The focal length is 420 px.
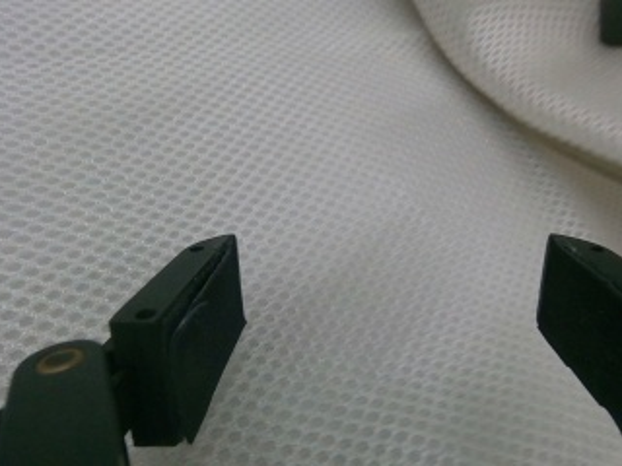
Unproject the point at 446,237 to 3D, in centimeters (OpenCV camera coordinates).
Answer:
(5.5, 0.2, 16.7)

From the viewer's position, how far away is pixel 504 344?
15.1 cm

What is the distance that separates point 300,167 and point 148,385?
11.3 cm

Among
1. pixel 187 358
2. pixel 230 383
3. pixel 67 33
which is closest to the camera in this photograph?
pixel 187 358

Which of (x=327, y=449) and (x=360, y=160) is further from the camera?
(x=360, y=160)

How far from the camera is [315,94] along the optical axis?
0.603ft

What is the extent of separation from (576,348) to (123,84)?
171mm

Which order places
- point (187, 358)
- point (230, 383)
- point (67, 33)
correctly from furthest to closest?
point (67, 33)
point (230, 383)
point (187, 358)

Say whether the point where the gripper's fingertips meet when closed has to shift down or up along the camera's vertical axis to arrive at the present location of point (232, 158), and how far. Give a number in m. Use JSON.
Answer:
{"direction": "up", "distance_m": 0.036}

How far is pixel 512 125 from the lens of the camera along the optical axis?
20.4cm

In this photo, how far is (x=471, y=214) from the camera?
176 mm

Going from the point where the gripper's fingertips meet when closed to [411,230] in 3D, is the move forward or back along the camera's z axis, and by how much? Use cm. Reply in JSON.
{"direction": "forward", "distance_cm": 5.3}

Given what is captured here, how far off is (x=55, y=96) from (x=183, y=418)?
138 mm

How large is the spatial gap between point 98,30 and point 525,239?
195 mm

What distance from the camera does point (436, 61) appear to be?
0.700 ft

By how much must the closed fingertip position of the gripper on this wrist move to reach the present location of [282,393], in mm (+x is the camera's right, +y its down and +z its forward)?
(-29, 42, 19)

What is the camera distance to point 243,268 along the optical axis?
14.2 centimetres

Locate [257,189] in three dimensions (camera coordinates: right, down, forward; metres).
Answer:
(-0.019, -0.016, 0.158)

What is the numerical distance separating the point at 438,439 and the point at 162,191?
12.4cm

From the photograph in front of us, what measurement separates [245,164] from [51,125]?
6.6 centimetres

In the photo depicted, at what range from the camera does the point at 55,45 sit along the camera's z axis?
0.167 m

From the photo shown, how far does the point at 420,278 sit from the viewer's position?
0.516ft

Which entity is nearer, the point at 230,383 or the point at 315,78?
the point at 230,383

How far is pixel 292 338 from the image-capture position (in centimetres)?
13.7

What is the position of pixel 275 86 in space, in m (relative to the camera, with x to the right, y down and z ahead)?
(-0.015, -0.062, 0.181)

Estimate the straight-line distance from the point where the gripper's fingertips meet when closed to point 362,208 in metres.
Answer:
0.054

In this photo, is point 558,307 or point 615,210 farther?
point 615,210
